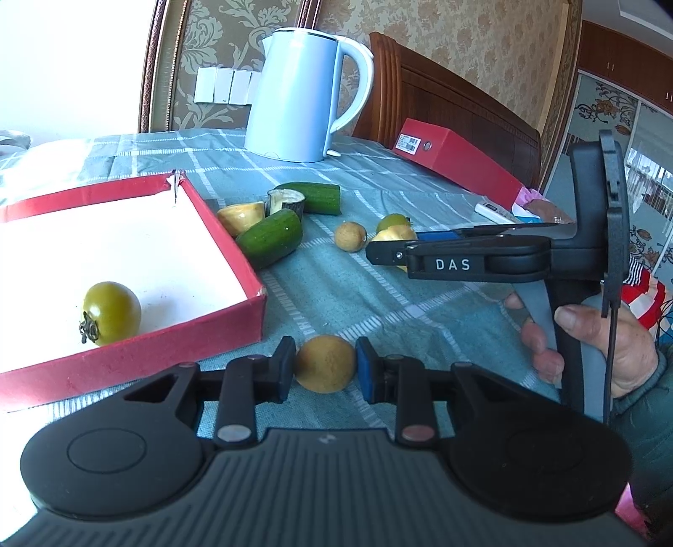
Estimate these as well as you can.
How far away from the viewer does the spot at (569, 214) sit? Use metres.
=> 2.44 m
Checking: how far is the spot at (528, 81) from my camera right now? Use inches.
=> 57 in
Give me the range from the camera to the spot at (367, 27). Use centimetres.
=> 77 cm
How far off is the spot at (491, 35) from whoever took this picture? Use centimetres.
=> 106 cm
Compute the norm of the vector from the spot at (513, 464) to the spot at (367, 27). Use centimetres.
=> 108 cm
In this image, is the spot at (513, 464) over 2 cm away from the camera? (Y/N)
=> Y
